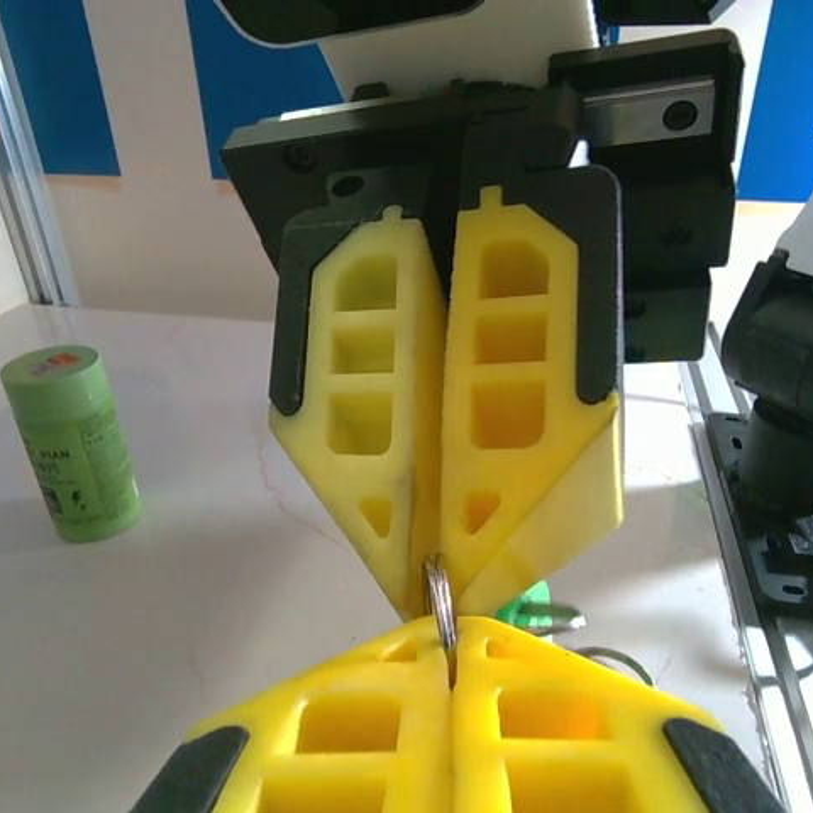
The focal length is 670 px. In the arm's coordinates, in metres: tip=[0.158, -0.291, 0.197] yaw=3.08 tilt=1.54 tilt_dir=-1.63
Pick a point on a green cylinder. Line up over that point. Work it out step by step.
Green cylinder: pixel (58, 390)
Going straight down, the gripper lands at: (455, 653)
Offset right in the picture ≈ -0.208 m
Offset up in the picture ≈ 0.244 m
Picture right, in the arm's axes = (cos(yaw), sin(yaw)) = (cos(3.08), sin(3.08)) = (-0.998, 0.062)
Picture up, in the arm's axes = (-sin(yaw), cos(yaw)) = (-0.062, -0.998)
Move = offset right × picture right + offset up × picture up = -0.208 × (-0.998, 0.062) + 0.244 × (-0.062, -0.998) = (0.192, -0.256) m
New position = tip + move = (0.158, -0.291) + (0.192, -0.256) = (0.350, -0.547) m
Length of the move = √(0.192² + (-0.256)²) = 0.320 m
Already lined up (within 0.02 m)? 0.320 ≥ 0.02, so no
